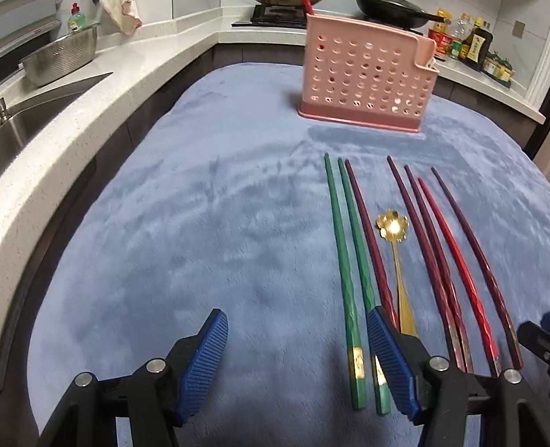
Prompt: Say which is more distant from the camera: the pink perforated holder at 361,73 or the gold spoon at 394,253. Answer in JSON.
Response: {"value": "pink perforated holder"}

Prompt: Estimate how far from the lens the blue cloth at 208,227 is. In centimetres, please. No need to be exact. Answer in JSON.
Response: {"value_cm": 21}

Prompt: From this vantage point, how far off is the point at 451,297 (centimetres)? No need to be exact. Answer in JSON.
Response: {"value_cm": 17}

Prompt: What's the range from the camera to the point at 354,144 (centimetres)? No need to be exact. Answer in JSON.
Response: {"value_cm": 31}

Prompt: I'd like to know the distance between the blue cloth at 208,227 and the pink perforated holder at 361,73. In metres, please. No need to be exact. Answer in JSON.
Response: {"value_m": 0.27}

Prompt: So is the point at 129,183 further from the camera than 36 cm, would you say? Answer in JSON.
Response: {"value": false}

